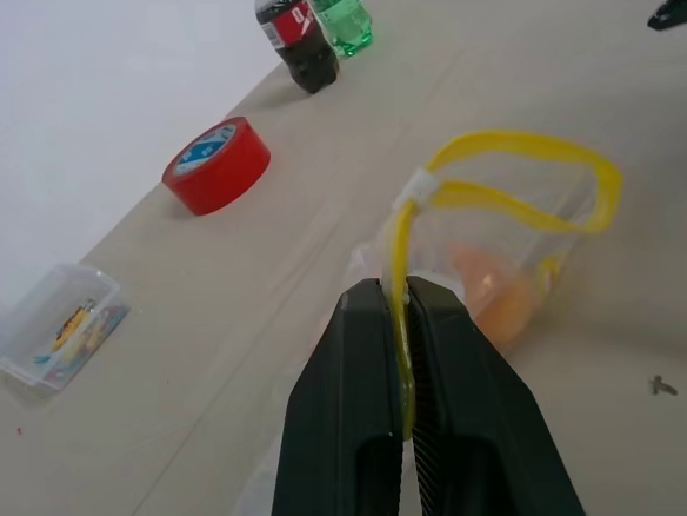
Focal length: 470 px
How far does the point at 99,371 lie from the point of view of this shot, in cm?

35.1 cm

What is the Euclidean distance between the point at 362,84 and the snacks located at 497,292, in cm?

34.9 cm

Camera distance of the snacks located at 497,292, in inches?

8.0 in

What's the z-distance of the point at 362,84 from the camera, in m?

0.487 m

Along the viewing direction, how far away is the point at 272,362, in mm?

260 mm

